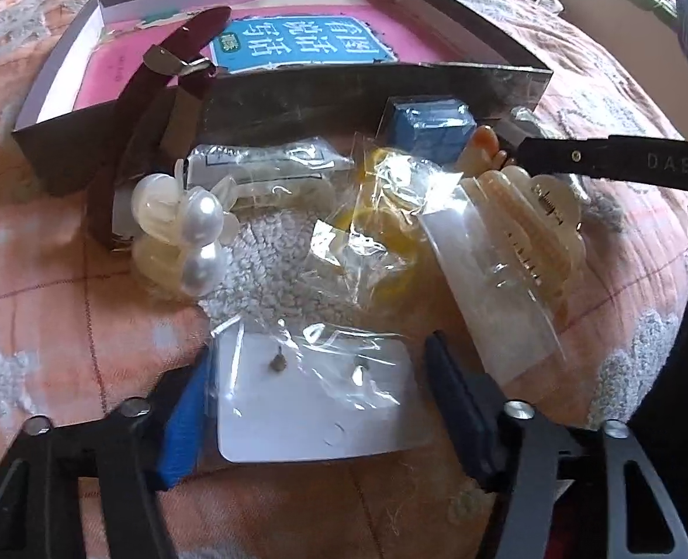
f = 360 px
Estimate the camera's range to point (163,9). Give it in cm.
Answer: 22.1 cm
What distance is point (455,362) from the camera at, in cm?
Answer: 9.8 cm
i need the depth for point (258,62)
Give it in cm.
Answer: 18.3 cm
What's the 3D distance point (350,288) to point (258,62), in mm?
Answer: 153 mm
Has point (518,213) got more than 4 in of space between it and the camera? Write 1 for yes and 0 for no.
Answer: 1
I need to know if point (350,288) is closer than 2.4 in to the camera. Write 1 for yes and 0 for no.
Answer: 0
